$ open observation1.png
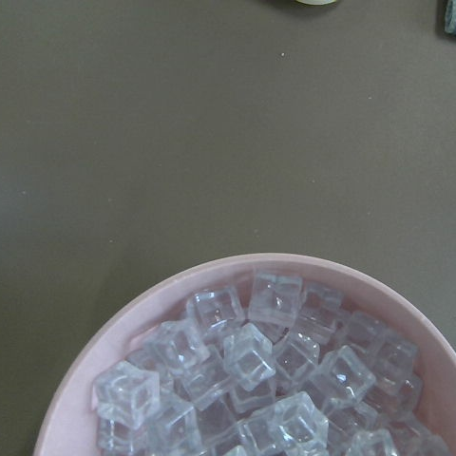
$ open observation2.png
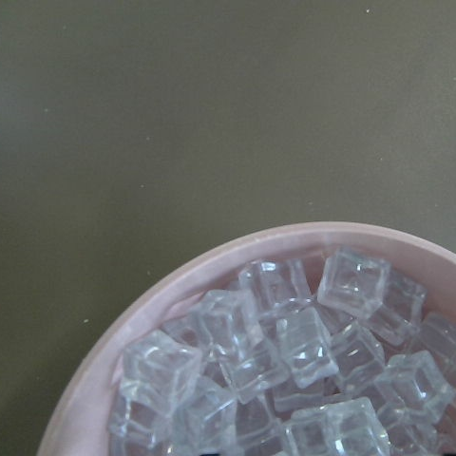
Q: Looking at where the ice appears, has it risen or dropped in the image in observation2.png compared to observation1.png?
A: risen
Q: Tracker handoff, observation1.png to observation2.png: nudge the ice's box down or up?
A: up
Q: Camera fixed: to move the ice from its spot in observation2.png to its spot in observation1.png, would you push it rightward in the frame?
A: no
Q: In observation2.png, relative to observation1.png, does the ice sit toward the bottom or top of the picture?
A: top
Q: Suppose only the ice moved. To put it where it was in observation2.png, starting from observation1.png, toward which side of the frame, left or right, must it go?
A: right
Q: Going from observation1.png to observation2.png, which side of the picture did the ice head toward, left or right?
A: right
